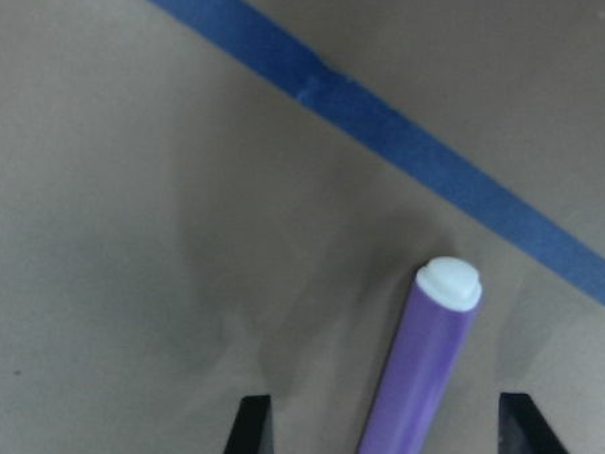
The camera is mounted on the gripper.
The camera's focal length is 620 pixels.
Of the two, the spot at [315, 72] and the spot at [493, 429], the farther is the spot at [493, 429].
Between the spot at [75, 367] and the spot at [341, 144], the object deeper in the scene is the spot at [75, 367].
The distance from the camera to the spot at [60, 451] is 17 centimeters.
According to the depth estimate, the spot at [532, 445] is 13 centimeters from the camera.
